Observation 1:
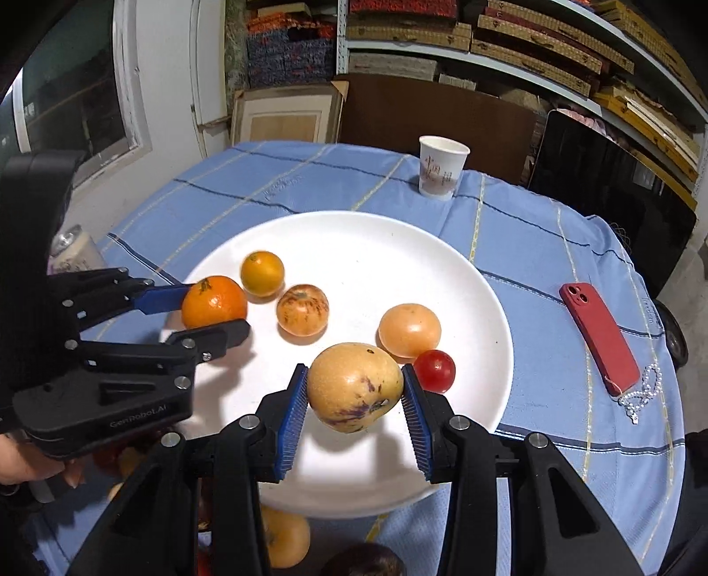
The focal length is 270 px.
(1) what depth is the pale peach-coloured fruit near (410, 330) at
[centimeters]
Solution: 17.8
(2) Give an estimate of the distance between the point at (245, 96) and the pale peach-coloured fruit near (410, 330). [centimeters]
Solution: 155.2
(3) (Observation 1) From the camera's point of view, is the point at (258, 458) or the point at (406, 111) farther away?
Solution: point at (406, 111)
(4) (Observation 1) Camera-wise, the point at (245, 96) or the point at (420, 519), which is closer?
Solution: point at (420, 519)
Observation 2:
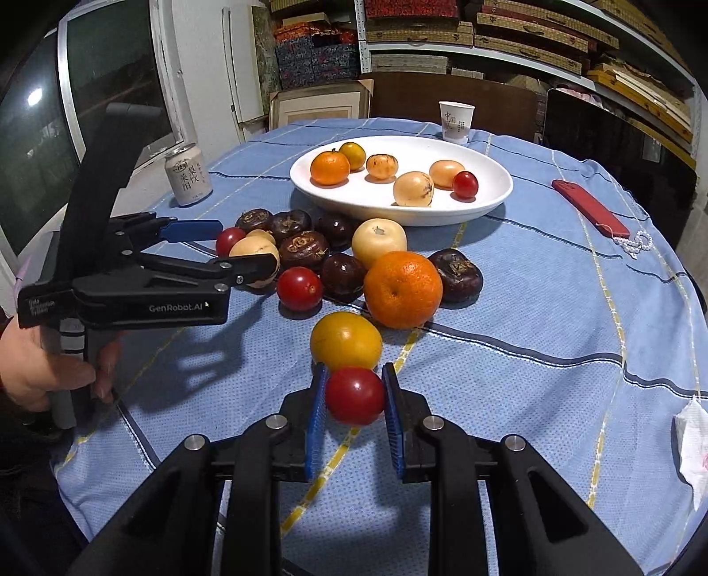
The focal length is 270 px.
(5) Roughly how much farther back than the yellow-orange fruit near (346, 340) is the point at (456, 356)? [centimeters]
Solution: 2.2
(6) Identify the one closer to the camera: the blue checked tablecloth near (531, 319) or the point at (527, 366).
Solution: point at (527, 366)
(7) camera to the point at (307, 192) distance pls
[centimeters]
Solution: 22.9
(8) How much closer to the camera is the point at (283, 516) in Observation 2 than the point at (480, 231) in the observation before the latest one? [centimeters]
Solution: 22.4
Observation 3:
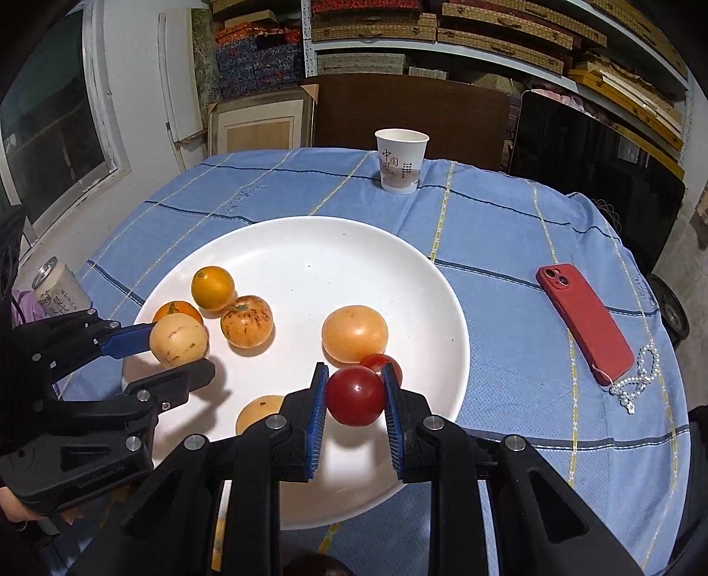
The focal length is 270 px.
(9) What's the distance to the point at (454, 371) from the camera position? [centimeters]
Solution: 15.4
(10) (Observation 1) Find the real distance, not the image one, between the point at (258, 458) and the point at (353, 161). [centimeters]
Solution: 48.4
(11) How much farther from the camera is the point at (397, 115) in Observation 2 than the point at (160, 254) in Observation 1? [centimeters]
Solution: 85.3
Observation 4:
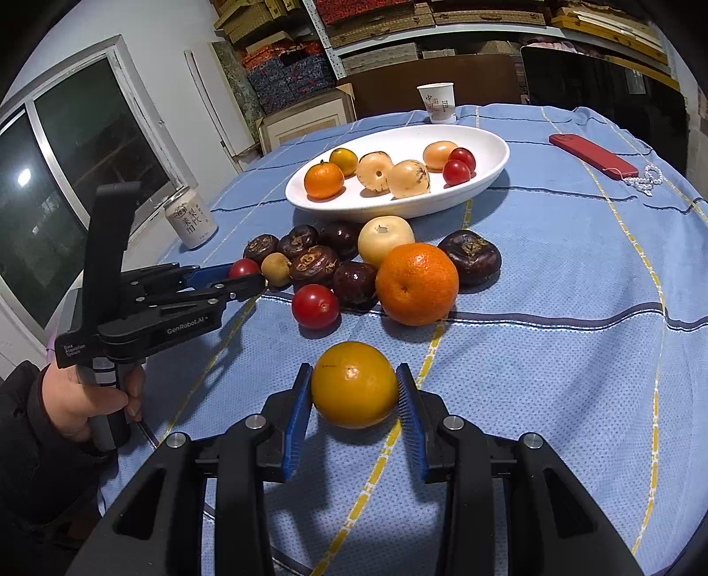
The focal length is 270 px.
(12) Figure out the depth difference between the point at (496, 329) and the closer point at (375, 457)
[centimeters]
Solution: 2.4
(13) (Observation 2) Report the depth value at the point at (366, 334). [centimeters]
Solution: 13.5
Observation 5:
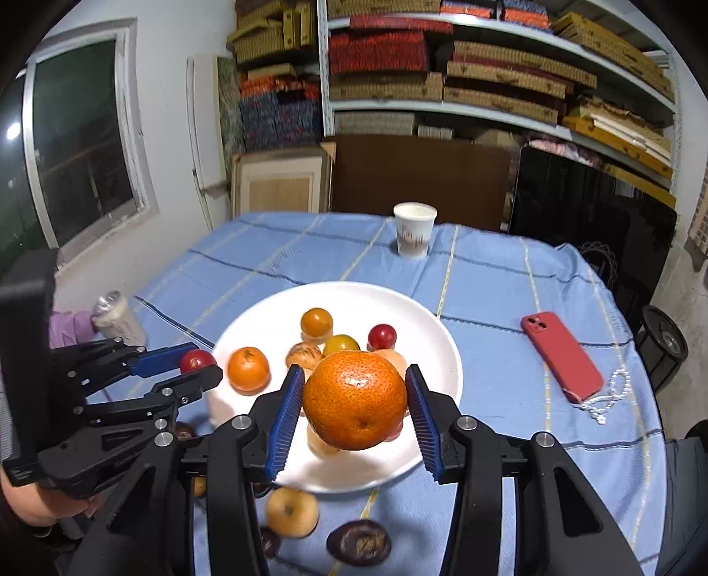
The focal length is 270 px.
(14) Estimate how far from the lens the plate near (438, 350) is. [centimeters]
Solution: 27.6
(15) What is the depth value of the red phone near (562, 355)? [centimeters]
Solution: 27.2
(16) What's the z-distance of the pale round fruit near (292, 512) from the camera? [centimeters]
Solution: 15.1
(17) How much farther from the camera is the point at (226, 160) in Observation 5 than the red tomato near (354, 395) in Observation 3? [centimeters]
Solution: 124.4
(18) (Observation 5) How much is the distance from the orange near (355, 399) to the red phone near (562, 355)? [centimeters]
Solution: 31.8
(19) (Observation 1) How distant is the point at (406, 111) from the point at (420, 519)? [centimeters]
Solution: 125.2
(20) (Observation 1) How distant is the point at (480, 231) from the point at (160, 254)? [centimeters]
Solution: 41.1
